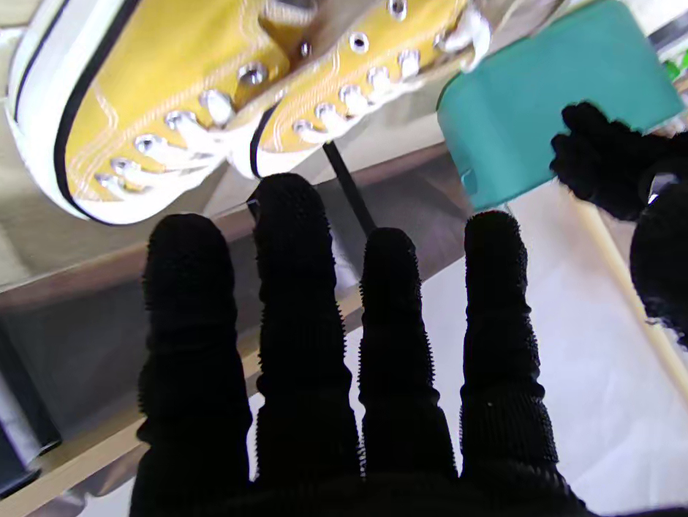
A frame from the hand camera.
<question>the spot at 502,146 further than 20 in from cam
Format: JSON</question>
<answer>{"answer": false}</answer>
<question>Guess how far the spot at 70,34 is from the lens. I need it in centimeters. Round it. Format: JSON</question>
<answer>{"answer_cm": 13}</answer>
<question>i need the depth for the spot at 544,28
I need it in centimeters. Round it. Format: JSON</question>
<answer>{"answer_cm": 40}</answer>
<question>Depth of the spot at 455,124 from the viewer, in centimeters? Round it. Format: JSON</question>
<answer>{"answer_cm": 44}</answer>
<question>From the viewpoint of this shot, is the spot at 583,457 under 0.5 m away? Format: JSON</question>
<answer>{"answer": false}</answer>
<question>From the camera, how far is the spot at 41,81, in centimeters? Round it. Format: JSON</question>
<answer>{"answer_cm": 14}</answer>
